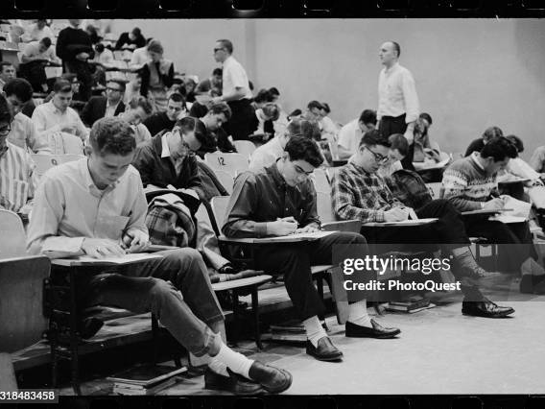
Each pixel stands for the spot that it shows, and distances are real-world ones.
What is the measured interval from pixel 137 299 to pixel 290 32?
14.7 ft

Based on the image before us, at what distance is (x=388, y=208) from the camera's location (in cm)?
490

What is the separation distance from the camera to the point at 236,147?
673 cm

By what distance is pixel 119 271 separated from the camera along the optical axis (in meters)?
3.08

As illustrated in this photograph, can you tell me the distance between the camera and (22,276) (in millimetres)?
2583

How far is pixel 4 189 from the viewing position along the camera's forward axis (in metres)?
3.63

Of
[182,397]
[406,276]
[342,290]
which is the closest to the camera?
[182,397]

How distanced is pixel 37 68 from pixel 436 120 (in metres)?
4.61

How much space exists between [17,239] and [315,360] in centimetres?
167

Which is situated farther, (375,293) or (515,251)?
(515,251)

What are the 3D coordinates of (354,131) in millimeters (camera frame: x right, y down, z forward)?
(913, -817, 7761)

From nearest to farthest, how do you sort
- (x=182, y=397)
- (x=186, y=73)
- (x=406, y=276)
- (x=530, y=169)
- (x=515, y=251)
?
(x=182, y=397) → (x=406, y=276) → (x=515, y=251) → (x=530, y=169) → (x=186, y=73)

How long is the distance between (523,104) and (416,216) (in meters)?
2.37

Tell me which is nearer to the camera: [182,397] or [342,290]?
[182,397]

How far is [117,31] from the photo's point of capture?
39.3 ft

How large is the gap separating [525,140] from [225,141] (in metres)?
3.08

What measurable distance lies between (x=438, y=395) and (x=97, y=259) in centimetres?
153

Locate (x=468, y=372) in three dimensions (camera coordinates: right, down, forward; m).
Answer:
(0.98, 0.84, 3.46)

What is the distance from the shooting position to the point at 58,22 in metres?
9.98

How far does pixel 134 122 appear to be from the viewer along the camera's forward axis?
228 inches

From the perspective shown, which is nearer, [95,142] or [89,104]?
[95,142]

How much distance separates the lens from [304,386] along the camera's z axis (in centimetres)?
326

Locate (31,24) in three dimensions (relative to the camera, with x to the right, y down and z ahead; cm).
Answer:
(-317, -236, 920)
